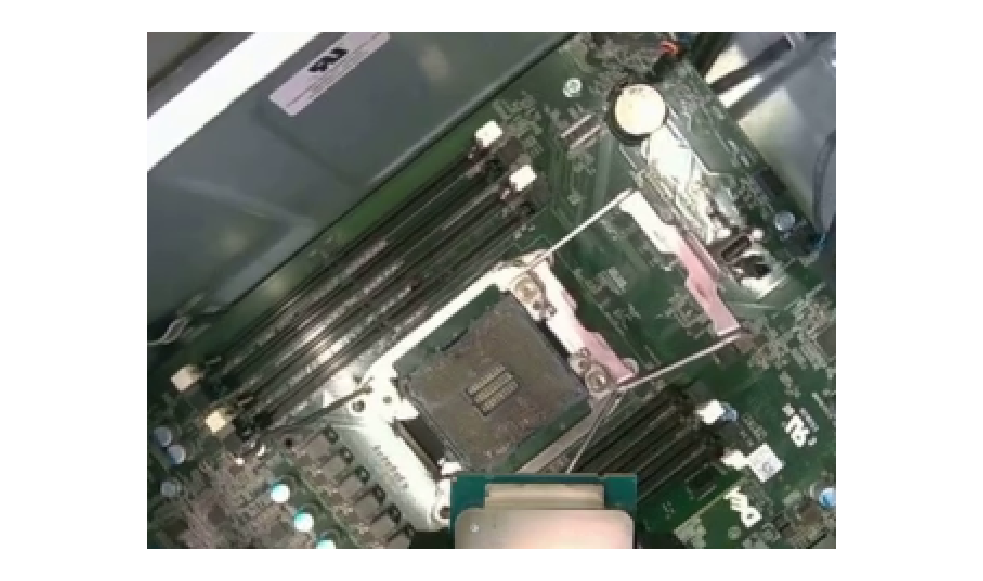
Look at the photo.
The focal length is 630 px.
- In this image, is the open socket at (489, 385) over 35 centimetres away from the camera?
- no
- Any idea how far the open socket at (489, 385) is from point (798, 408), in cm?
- 12.9 centimetres
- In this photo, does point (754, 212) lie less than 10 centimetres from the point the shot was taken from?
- no
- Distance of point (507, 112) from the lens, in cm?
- Point (507, 112) sits about 25.6 centimetres away.
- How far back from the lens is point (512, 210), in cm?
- Depth: 25.4 centimetres.
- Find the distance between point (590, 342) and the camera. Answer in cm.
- Looks like 24.8 centimetres.
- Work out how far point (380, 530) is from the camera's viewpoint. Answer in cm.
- Roughly 25.1 centimetres from the viewpoint.
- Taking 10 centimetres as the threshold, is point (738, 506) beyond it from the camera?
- yes
